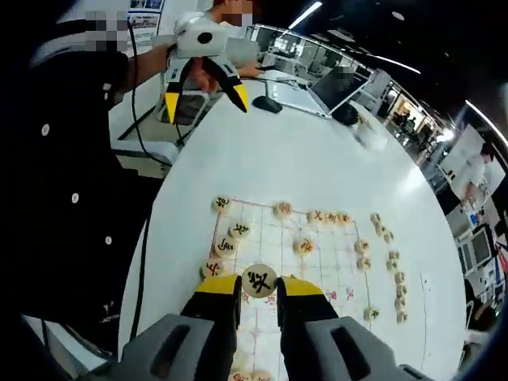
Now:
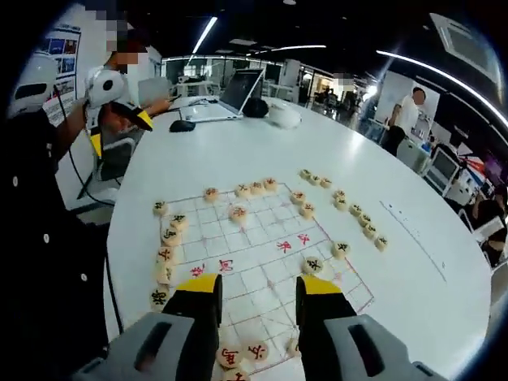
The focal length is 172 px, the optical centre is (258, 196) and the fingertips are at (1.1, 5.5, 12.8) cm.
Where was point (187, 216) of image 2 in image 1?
[251, 228]
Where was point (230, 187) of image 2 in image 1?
[304, 207]
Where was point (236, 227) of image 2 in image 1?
[297, 260]
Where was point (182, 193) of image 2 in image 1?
[250, 194]
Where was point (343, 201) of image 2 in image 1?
[395, 264]
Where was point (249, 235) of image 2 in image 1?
[305, 274]
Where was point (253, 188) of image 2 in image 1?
[327, 220]
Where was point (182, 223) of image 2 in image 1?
[243, 238]
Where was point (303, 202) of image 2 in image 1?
[364, 254]
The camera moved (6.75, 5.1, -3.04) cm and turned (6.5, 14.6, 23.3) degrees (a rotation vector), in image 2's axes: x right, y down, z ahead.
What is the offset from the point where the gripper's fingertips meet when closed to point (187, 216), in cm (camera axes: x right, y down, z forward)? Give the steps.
Match in image 1: (251, 228)
Lens distortion: small
With the camera's turn undone = (251, 228) rotated by (-6.5, -14.6, -23.3) degrees = (225, 259)
Disparity in y = 259 − 216 = 43 px
Pixels from centre = 259 − 196 = 63 px
Depth = (focal length × move down − pixels from centre × move ahead) ÷ disparity = (172 × 5.1 − 63 × (-3.04)) ÷ 43 = (877.2 − (-191.52)) ÷ 43 = 1068.72 ÷ 43 = 24.9 cm
Right of the camera ≈ -11.0 cm
Down from the camera ≈ 3.0 cm
Offset = (right, down, depth) − fingertips = (-11.0, 3.0, 24.9) − (1.1, 5.5, 12.8) = (-12.1, -2.5, 12.1) cm
Between the fingers? no
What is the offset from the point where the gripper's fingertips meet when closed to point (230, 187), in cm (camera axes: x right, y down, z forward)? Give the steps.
Match in image 1: (304, 207)
Lens distortion: small
With the camera's turn undone = (304, 207) rotated by (-6.5, -14.6, -23.3) degrees = (265, 216)
Disparity in x = 265 − 230 = 35 px
Pixels from centre = 265 − 258 = 7 px
Depth = (focal length × move right − pixels from centre × move ahead) ÷ disparity = (172 × 6.75 − 7 × (-3.04)) ÷ 35 = (1161 − (-21.28)) ÷ 35 = 1182.28 ÷ 35 = 33.8 cm
Right of the camera ≈ -5.7 cm
Down from the camera ≈ -1.9 cm
Offset = (right, down, depth) − fingertips = (-5.7, -1.9, 33.8) − (1.1, 5.5, 12.8) = (-6.8, -7.4, 21.0) cm
Between the fingers? no
